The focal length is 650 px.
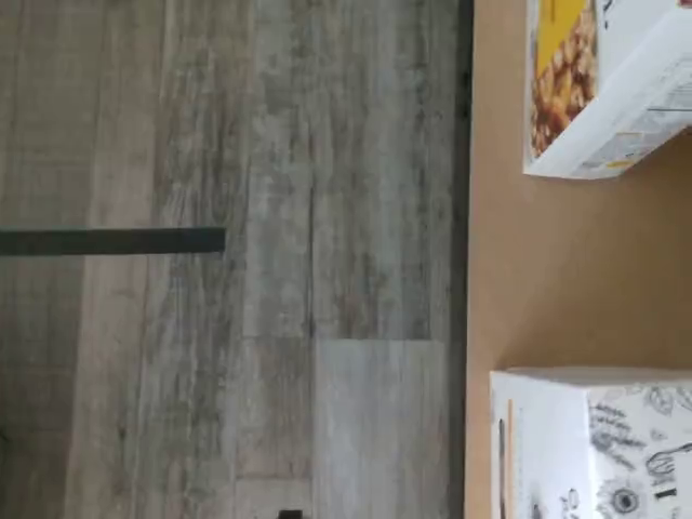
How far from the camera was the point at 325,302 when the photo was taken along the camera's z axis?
471 millimetres

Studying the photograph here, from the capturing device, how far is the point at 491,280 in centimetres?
39.8

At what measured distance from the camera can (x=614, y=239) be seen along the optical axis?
397 mm

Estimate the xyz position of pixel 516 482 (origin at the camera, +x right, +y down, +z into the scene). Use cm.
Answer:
(7.6, 10.0, 31.0)

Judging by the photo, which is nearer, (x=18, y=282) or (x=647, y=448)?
(x=647, y=448)

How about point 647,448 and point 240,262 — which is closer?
point 647,448

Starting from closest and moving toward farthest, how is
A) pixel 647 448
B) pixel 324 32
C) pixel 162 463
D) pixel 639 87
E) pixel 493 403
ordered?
pixel 647 448 < pixel 639 87 < pixel 493 403 < pixel 162 463 < pixel 324 32

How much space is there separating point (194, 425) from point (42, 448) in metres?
0.107

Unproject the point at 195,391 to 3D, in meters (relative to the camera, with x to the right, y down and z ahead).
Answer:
(-0.114, 0.086, 0.464)

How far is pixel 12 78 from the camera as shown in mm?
501

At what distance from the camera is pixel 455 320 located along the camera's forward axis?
1.534ft

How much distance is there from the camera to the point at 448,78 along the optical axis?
19.30 inches

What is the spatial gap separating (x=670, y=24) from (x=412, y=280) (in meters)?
0.279

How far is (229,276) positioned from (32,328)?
0.479 feet

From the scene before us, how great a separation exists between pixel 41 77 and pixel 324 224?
0.806ft

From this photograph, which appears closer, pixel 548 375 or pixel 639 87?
pixel 639 87

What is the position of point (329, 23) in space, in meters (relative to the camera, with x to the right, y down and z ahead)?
(-0.020, -0.189, 0.499)

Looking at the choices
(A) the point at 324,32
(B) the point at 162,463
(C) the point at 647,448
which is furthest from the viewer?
(A) the point at 324,32

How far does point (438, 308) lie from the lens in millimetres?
469

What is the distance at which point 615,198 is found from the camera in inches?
15.74

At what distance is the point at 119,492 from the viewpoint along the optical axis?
45.7 centimetres

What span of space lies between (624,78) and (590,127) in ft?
0.182

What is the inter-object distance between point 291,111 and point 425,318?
18.4 cm
